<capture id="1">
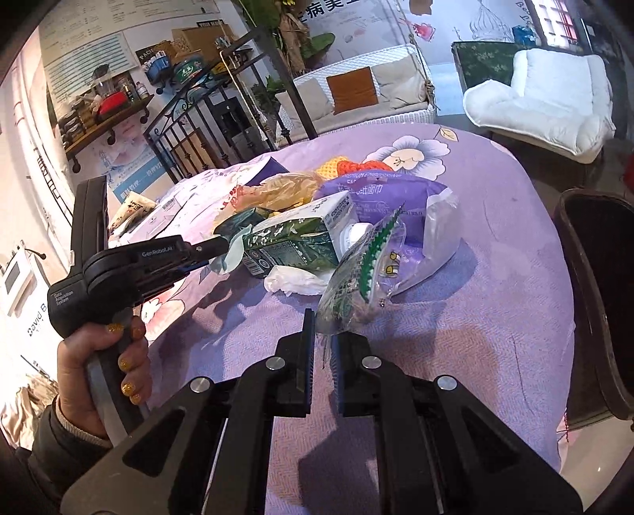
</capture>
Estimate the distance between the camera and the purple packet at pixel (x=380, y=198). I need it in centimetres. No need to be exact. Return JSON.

{"value_cm": 17}

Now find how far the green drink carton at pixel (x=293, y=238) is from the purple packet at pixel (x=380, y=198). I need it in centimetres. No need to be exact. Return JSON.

{"value_cm": 7}

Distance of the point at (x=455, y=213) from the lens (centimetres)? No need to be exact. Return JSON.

{"value_cm": 13}

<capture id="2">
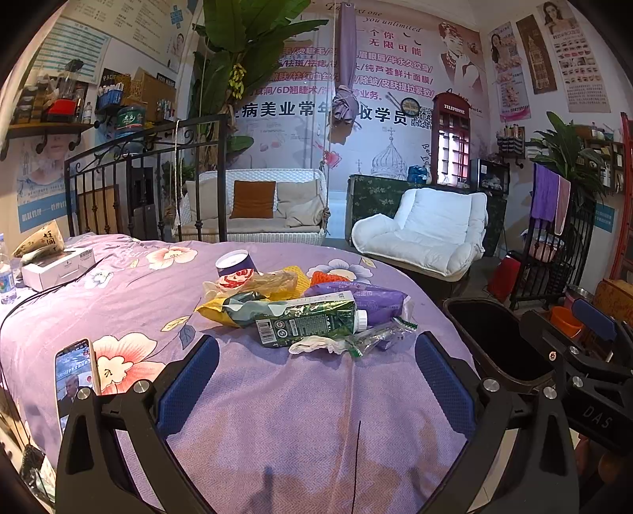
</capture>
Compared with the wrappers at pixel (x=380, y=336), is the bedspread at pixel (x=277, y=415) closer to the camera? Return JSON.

{"value": true}

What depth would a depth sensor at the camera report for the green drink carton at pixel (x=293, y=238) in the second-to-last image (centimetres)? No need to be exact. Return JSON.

{"value_cm": 18}

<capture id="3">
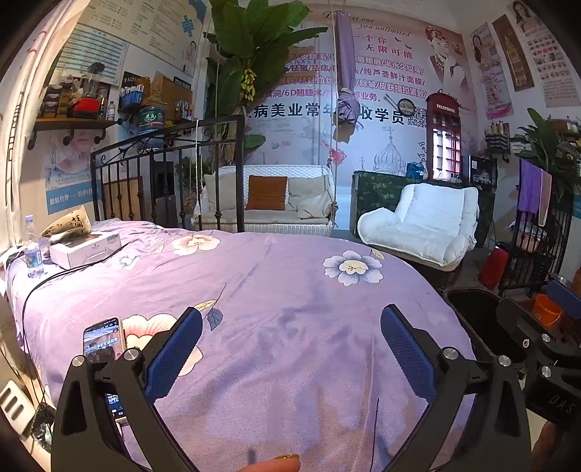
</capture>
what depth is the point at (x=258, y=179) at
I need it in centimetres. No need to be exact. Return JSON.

{"value_cm": 200}

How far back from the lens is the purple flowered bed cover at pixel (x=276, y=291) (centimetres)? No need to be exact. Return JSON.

{"value_cm": 40}

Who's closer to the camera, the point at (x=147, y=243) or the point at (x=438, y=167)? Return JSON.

{"value": "point at (x=147, y=243)"}

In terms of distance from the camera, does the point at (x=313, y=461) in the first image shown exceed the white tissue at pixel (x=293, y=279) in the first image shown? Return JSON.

{"value": false}

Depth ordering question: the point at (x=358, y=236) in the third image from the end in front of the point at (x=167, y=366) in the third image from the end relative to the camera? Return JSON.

{"value": true}

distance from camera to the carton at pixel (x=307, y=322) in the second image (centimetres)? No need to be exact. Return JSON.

{"value_cm": 27}

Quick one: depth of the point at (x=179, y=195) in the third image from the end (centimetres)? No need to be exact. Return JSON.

{"value_cm": 85}

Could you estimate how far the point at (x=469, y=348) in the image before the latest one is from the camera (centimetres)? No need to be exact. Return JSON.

{"value_cm": 34}

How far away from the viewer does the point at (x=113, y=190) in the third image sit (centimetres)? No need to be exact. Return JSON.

{"value_cm": 115}

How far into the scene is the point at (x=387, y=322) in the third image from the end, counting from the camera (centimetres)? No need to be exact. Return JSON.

{"value_cm": 15}

